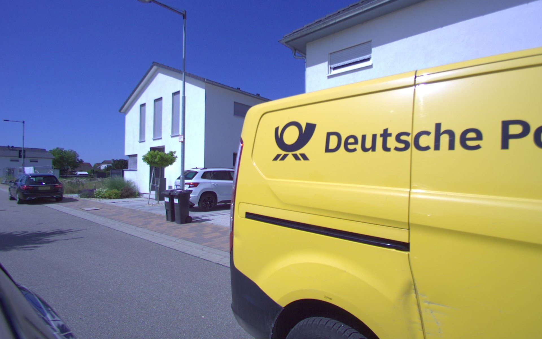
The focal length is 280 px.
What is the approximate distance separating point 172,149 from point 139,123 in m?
4.43

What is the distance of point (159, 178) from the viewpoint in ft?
47.8

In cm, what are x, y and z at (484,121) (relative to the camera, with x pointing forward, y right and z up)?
(113, 87, 18)

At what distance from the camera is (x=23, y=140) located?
28005 mm

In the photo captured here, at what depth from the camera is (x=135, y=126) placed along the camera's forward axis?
59.3 feet

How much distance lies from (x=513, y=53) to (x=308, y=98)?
117 centimetres

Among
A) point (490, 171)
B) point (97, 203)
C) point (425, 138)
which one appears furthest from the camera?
point (97, 203)

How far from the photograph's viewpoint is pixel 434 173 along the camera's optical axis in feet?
3.73

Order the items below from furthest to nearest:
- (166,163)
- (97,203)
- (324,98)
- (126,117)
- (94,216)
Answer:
(126,117)
(97,203)
(166,163)
(94,216)
(324,98)

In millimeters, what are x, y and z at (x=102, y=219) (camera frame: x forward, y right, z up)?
(9062, -5293, -1591)

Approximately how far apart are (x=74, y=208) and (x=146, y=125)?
22.1ft

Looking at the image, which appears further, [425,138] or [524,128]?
[425,138]

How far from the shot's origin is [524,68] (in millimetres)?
1145

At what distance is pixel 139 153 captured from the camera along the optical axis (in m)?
17.6

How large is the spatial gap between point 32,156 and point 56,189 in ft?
274

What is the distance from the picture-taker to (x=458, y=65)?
4.21 ft

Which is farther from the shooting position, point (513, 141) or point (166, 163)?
point (166, 163)

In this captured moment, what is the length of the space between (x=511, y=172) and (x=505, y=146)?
0.14 metres

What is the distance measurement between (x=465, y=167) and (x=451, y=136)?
0.50 ft

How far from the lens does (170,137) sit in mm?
15145

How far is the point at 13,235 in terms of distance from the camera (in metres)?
6.87

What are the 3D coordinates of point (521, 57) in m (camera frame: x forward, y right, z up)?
(1.16, 1.05, 0.44)

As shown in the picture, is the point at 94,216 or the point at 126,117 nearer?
the point at 94,216
